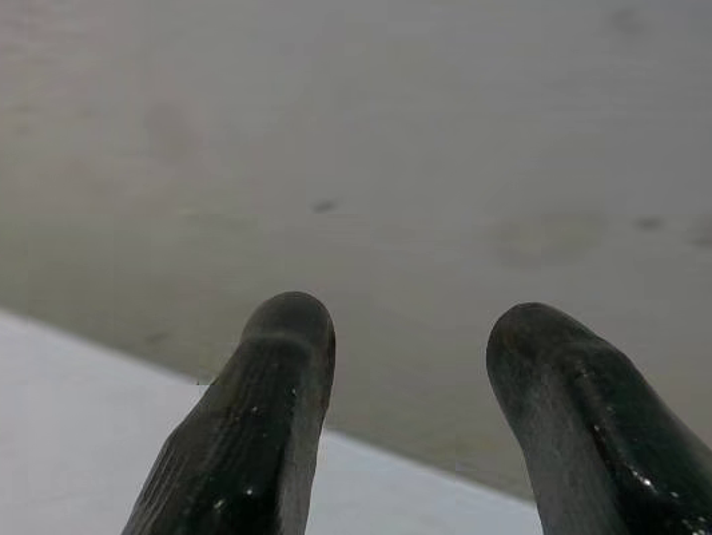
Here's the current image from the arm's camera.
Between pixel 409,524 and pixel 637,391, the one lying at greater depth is pixel 409,524.
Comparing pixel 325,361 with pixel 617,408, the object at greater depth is pixel 325,361.
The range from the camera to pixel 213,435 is 0.061 m.
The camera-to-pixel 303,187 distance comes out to 0.440 m.
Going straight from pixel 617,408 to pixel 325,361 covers 0.044 m.
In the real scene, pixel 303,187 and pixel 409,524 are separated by 0.265 m, point to point.
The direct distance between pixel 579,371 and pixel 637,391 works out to 0.008 m.
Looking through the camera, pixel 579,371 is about 0.071 m away.
